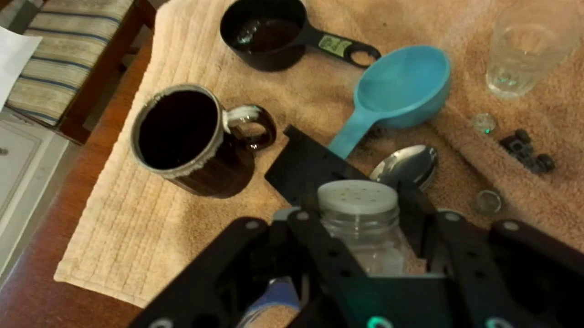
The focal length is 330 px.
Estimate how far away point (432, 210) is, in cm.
13.4
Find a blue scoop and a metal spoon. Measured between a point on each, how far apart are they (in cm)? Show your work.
Blue scoop: at (402, 89), depth ≈ 26.2 cm
Metal spoon: at (410, 164), depth ≈ 25.8 cm
Difference in the image plane ≈ 5.9 cm
Depth difference = 26.2 − 25.8 = 0.4 cm
Total distance = √(difference in the image plane² + depth difference²) = √(5.9² + 0.4²) = 5.9 cm
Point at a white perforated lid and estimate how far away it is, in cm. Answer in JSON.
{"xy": [356, 197], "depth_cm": 15.8}
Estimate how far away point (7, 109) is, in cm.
102.9
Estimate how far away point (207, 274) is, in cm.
9.3
